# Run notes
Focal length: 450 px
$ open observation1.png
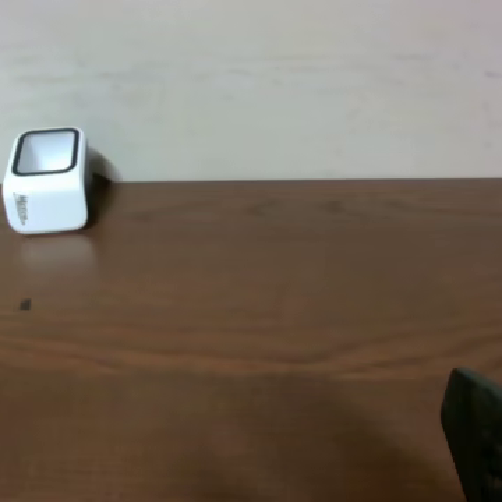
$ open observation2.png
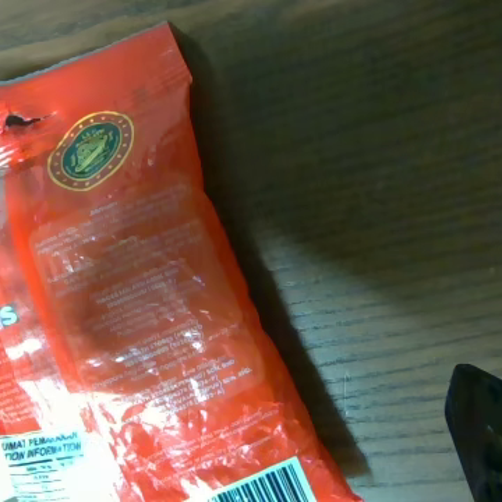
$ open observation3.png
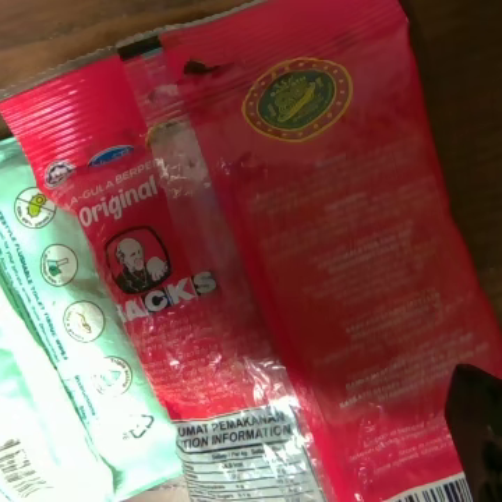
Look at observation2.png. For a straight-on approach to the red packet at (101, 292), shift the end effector 0.030 m to the left and 0.008 m up.
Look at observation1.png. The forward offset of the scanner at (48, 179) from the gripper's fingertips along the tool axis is 0.394 m.
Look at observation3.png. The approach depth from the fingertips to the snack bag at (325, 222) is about 0.038 m.
